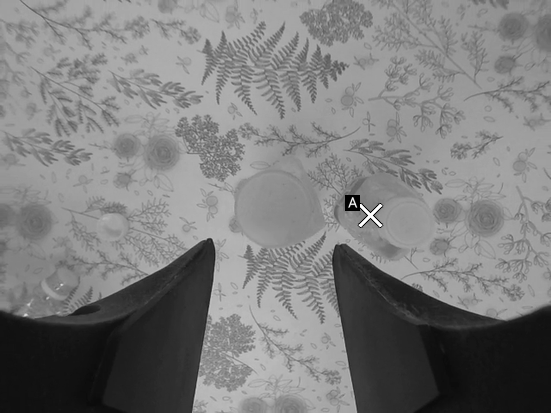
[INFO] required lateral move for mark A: right
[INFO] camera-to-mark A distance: 9.1 inches
